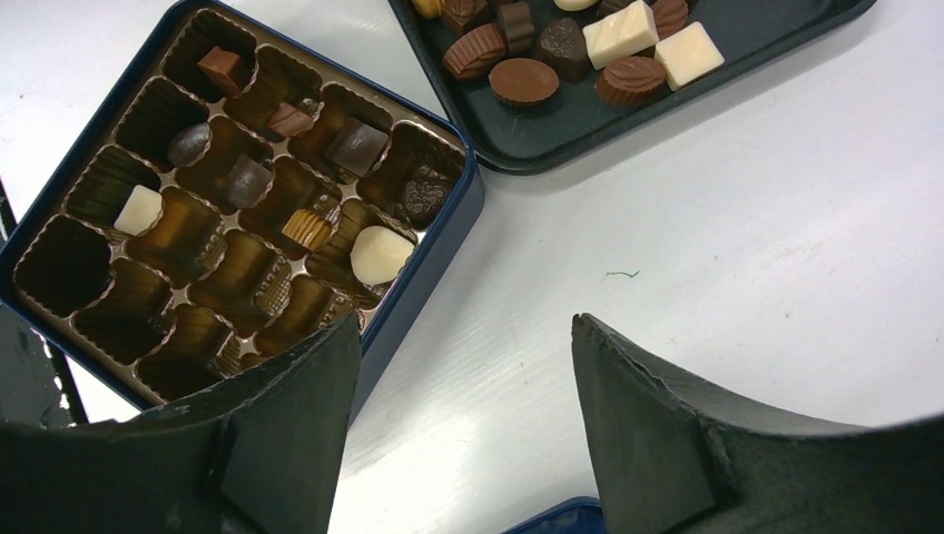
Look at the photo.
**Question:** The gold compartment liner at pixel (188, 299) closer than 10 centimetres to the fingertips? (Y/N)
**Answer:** N

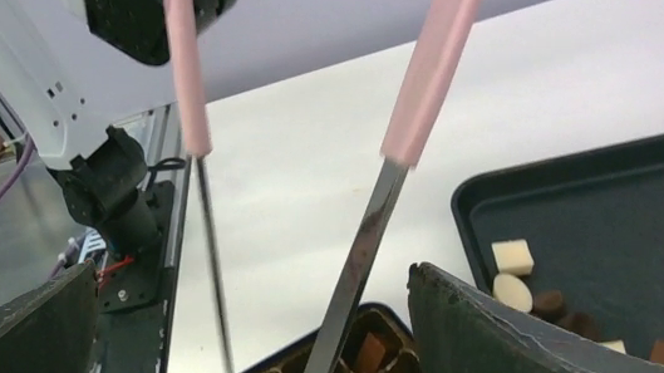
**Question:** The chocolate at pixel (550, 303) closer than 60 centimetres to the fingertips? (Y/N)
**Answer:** Y

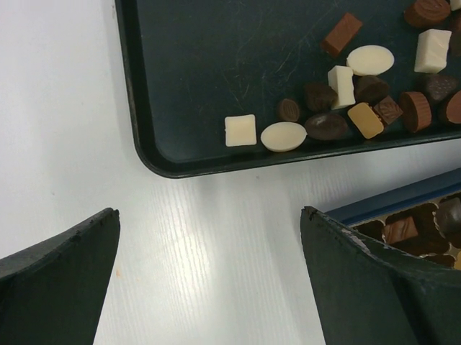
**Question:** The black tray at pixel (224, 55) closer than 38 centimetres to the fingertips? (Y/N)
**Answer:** Y

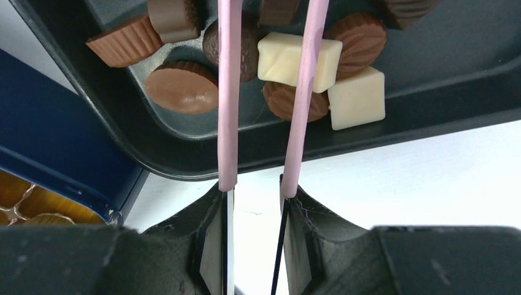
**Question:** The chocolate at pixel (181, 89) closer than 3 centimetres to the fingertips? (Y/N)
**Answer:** N

